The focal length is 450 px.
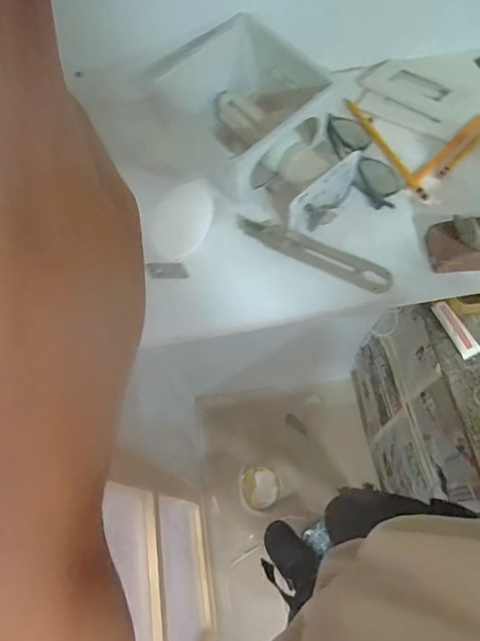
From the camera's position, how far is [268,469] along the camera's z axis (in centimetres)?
172.0

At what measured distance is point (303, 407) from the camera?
2.038 meters

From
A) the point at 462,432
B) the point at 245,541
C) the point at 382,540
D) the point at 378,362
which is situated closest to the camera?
the point at 382,540

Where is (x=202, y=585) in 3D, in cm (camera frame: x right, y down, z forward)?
(-13.9, 98.2, 166.1)

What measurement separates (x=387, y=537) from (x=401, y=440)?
113.8cm

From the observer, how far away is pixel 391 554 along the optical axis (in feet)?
1.376

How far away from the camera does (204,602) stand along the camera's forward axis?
64.50 inches

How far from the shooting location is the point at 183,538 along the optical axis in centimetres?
154.3

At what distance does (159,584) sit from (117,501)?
19.8cm

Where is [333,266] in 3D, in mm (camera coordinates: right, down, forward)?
(95, -55, 455)

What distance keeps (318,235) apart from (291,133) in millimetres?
109

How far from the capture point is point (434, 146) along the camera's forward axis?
513 millimetres

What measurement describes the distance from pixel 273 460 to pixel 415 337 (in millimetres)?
1028

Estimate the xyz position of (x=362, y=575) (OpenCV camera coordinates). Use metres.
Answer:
(0.114, 0.238, 0.420)

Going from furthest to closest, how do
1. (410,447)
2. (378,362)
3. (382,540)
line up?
1. (378,362)
2. (410,447)
3. (382,540)

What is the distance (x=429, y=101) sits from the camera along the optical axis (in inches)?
21.00

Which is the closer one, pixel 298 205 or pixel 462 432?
pixel 298 205

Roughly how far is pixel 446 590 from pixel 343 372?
1.667m

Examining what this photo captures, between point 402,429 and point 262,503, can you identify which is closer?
point 402,429

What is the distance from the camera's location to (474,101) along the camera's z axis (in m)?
0.533

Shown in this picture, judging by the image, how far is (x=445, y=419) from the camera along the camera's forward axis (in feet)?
3.729

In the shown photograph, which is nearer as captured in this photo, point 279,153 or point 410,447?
point 279,153

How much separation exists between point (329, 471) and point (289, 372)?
47.0cm
